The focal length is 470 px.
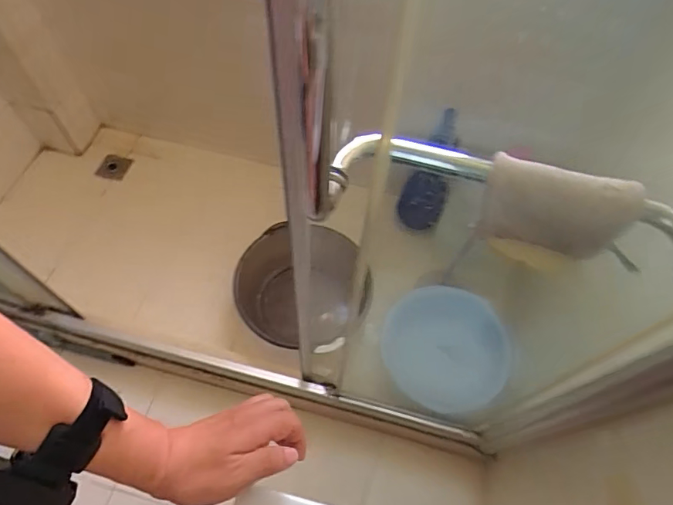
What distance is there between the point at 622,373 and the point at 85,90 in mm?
1667

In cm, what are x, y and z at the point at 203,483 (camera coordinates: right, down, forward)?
(-10.6, 18.5, 37.7)

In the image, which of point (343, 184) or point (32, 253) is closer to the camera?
point (343, 184)

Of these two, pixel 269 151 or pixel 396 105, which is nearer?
pixel 396 105

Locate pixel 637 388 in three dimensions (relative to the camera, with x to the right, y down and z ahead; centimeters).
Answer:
(38.9, 17.5, 60.9)

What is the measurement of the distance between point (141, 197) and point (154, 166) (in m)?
0.135

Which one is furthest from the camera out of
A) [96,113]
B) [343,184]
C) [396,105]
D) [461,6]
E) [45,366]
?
[96,113]

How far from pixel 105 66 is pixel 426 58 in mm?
1011

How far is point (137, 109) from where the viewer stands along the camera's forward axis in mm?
1613

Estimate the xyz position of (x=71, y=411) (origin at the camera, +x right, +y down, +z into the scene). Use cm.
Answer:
(-18.5, 11.1, 33.0)

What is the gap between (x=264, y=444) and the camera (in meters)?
0.411

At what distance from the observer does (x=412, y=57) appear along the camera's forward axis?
1041mm

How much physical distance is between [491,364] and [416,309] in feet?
0.845

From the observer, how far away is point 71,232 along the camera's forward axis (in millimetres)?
1605

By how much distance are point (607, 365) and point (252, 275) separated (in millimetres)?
1049

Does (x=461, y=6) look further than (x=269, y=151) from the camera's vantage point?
No

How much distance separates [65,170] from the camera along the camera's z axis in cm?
169.1

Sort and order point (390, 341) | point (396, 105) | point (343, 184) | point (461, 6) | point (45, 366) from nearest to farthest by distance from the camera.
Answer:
point (45, 366) < point (343, 184) < point (461, 6) < point (396, 105) < point (390, 341)

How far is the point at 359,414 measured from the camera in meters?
1.200

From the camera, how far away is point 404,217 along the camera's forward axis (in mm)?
1406

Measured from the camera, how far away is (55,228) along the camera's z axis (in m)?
1.601

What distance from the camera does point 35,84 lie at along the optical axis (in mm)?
1495

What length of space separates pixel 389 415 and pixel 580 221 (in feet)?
2.705
